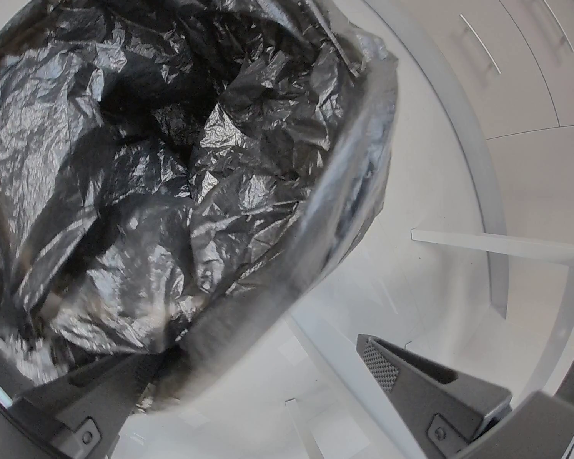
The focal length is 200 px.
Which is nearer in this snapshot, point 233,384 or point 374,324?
point 233,384

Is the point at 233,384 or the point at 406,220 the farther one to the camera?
the point at 406,220

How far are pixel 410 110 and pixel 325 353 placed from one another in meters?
0.630

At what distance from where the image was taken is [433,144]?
18.53 inches

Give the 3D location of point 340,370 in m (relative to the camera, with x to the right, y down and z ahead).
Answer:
(0.140, 0.342, 0.419)

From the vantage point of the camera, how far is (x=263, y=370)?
1.161ft

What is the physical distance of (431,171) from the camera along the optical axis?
1.537ft

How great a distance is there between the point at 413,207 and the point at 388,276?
0.176 m

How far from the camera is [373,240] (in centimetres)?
41.2

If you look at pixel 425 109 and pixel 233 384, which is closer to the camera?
pixel 233 384

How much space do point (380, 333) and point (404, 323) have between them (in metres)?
0.089

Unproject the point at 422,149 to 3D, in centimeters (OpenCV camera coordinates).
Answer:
(35.5, -20.7, 45.4)

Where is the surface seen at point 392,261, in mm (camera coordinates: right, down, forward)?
(246, 70, 435)

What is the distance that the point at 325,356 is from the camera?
400 mm

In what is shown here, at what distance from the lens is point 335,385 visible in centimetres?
42.0

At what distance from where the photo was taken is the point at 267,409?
0.366 meters

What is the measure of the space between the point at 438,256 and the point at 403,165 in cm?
28.0

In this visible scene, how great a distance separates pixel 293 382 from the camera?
0.380 m

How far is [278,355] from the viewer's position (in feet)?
1.188

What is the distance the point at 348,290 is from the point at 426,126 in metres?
0.484

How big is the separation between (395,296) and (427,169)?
1.088 feet
